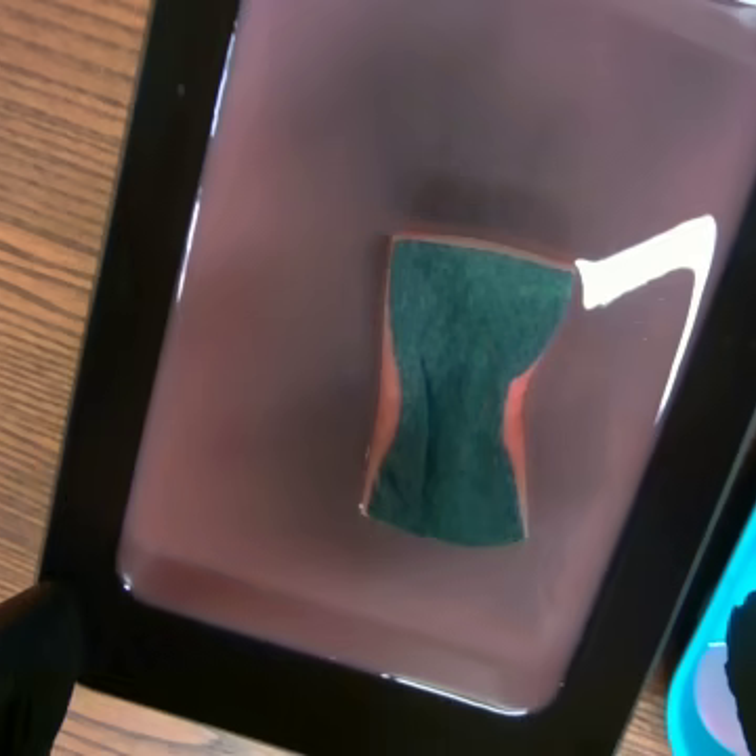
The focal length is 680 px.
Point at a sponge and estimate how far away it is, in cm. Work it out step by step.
Location: (475, 295)
Opposite edges: (430, 537), (487, 244)
Span in the image = √((487 - 430)² + (537 - 244)²) = 298 px
True span ≈ 9.1 cm
Depth = focal length × true span / span in the image = 680 × 9.1 / 298 = 20.8 cm
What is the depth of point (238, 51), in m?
0.22
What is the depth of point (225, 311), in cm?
23.3
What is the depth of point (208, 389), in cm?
23.9
